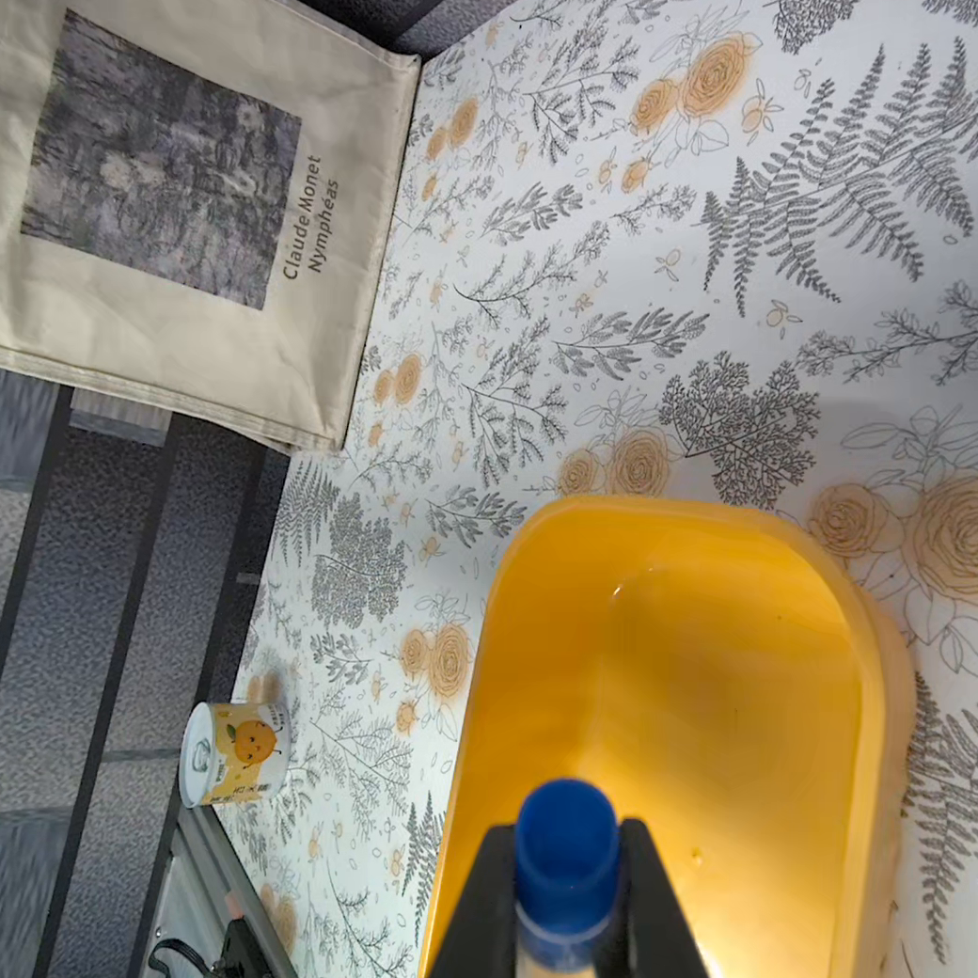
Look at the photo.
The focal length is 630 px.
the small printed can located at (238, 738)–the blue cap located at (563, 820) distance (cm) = 50.8
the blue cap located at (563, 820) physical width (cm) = 1.3
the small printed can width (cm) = 8.4
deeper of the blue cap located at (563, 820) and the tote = tote
